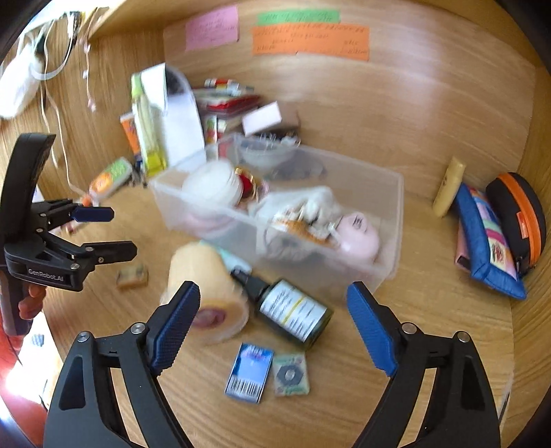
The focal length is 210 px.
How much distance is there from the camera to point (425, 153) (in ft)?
0.886

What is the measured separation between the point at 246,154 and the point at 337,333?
0.282 m

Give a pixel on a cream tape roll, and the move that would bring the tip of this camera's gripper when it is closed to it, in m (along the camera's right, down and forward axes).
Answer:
[207, 289], offset (-0.046, 0.006, 0.008)

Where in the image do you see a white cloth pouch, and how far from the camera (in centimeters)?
(310, 207), 18.3 centimeters

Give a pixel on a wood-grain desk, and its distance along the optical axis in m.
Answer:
(430, 310), 0.165 m

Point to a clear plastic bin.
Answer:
(393, 221)

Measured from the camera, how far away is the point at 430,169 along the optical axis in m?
0.278

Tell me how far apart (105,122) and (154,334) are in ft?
1.567

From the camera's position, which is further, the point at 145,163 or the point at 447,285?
the point at 145,163

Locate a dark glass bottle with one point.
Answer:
(288, 308)

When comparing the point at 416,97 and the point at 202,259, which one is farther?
the point at 416,97

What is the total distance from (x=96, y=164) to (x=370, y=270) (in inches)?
20.29

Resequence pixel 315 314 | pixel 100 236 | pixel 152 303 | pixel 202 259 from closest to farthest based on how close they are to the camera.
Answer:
pixel 315 314, pixel 202 259, pixel 152 303, pixel 100 236

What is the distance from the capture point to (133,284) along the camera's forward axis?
191 mm

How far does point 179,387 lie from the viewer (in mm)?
124

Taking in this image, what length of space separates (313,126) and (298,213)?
0.265 m

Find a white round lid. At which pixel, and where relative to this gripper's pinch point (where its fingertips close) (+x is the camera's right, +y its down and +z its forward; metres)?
(214,186), offset (-0.061, -0.080, 0.083)

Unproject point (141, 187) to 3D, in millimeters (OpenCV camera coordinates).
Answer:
(-256, -80, 354)

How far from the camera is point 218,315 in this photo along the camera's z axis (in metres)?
0.142

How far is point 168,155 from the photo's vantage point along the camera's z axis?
382 mm

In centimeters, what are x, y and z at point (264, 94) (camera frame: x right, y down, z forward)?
(-1.5, -25.2, 34.3)

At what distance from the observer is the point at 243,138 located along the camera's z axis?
0.304 metres

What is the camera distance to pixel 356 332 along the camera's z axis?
0.530 ft
